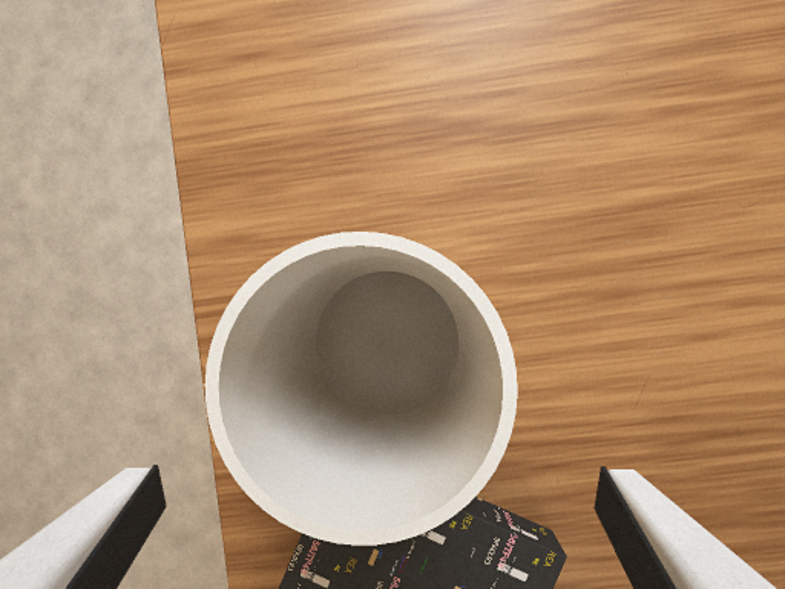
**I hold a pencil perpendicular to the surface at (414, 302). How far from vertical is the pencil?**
0 degrees

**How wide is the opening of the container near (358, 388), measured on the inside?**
0.10m

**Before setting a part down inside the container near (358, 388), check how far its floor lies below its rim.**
0.15m

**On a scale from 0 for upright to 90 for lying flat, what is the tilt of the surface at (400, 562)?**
90 degrees

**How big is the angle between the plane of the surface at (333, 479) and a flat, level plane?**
90 degrees

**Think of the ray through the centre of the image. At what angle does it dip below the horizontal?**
87 degrees

